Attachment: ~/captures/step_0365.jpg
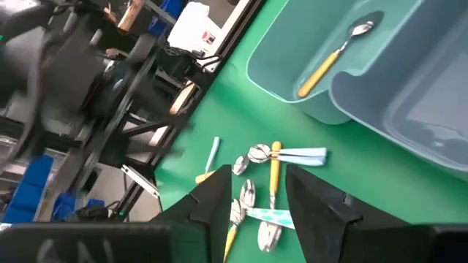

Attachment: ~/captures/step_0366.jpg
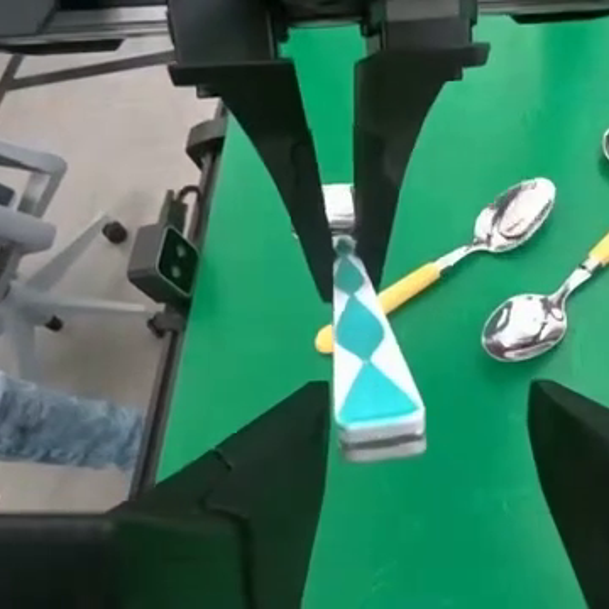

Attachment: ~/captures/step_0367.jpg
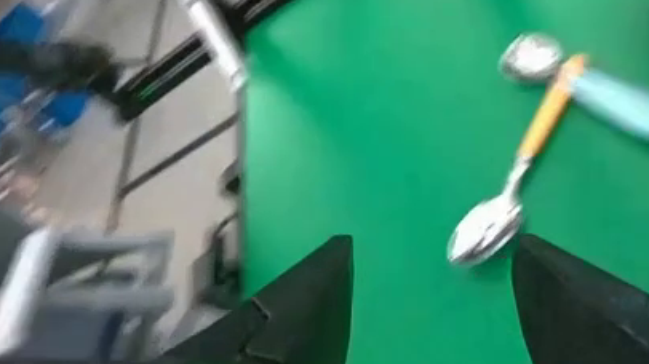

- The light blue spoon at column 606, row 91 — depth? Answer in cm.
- Approx. 37.4 centimetres.
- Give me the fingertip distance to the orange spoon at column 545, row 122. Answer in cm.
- Approx. 30.9 centimetres.
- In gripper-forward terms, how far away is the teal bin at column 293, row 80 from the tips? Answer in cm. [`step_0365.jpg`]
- Approx. 36.9 centimetres.
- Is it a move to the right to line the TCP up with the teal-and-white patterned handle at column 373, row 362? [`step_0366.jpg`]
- No.
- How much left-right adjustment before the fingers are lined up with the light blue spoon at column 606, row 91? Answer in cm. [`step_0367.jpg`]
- Right 15.0 centimetres.
